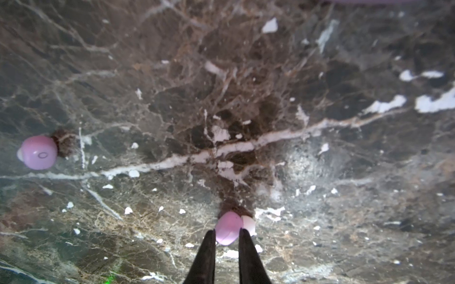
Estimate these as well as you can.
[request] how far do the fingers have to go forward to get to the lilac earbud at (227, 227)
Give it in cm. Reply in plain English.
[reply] Depth-wise, along the approach, the lilac earbud at (227, 227) lies in front of the fingers by 0.6 cm.
